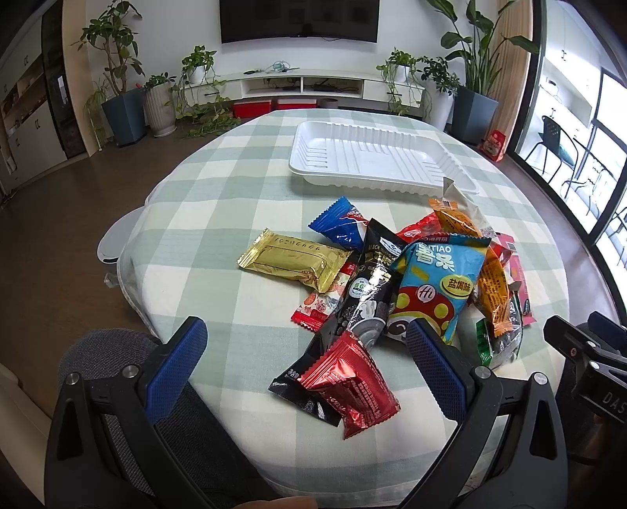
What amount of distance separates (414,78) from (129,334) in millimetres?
2394

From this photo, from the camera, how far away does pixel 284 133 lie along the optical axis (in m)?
0.45

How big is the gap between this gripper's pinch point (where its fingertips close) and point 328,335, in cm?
3.3

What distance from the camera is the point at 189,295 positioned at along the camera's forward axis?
0.20 metres

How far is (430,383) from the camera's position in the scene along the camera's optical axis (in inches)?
3.06

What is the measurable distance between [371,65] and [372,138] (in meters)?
2.01

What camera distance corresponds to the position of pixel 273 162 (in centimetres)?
36.3

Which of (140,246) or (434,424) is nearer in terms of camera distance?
(434,424)

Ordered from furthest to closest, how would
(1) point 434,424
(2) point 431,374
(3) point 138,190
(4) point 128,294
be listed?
1. (3) point 138,190
2. (4) point 128,294
3. (1) point 434,424
4. (2) point 431,374

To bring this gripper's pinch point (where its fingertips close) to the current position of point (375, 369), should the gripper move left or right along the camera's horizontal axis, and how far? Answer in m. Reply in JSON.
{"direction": "right", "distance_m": 0.044}

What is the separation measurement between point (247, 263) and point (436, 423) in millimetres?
212

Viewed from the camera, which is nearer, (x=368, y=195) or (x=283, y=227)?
(x=283, y=227)

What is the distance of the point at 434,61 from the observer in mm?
1442

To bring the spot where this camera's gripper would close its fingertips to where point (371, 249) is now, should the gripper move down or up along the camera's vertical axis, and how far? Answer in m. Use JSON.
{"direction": "up", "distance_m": 0.036}

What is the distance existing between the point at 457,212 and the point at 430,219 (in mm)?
76

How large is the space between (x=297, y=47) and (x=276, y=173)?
204.5cm

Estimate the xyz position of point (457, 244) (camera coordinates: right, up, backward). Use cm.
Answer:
(10.6, 0.5, -14.5)

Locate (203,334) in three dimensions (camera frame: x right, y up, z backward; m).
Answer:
(-0.048, -0.040, -0.103)

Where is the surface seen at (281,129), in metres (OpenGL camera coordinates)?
(-0.052, 0.259, -0.467)

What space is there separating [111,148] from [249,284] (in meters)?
2.76

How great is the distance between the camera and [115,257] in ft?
1.49

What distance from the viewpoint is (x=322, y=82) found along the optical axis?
1.76 meters

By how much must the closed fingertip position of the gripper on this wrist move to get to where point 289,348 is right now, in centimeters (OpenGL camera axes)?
(-1.2, -3.9, -4.4)

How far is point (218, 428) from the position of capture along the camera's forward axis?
13.1cm

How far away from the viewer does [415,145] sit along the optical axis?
40.9cm

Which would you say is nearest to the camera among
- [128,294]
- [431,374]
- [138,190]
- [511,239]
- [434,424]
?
[431,374]
